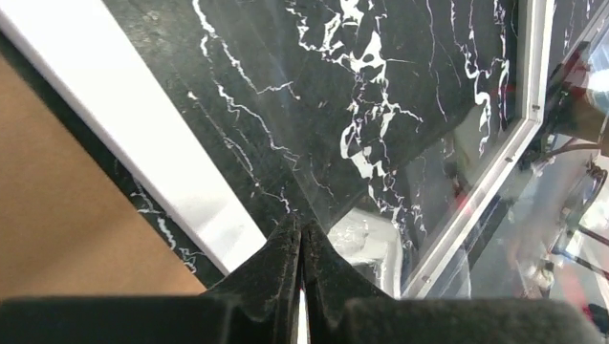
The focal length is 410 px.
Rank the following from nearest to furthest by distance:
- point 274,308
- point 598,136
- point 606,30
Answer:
point 274,308 → point 598,136 → point 606,30

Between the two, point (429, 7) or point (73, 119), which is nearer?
point (73, 119)

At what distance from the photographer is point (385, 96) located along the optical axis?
10.19 inches

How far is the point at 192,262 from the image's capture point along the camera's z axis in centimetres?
19.2

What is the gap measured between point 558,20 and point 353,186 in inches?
13.89

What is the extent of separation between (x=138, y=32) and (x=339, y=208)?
163 mm

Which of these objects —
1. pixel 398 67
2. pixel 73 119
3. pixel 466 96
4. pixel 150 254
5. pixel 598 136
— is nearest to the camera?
pixel 73 119

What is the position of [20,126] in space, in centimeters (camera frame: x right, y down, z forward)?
(-8.6, -1.4, 12.4)

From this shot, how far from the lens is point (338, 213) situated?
265mm

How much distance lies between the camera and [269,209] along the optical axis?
217 mm

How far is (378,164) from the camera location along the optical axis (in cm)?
27.9

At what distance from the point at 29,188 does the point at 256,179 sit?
0.097 m

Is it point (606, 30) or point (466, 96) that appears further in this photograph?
point (606, 30)

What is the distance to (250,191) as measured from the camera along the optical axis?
204 millimetres

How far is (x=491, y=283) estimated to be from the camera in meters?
0.620

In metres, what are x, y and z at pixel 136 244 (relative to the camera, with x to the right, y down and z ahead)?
(-0.067, 0.029, 0.165)

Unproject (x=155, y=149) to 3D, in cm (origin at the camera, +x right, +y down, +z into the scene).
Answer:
(-4.8, -0.7, 13.4)

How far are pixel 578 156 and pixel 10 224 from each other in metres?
0.905

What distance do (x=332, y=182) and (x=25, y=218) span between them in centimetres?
15.8

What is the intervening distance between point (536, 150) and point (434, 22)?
0.360 meters

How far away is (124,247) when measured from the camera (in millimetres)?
162

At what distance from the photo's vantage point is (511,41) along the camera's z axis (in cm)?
37.1

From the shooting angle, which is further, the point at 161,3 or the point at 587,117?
the point at 587,117
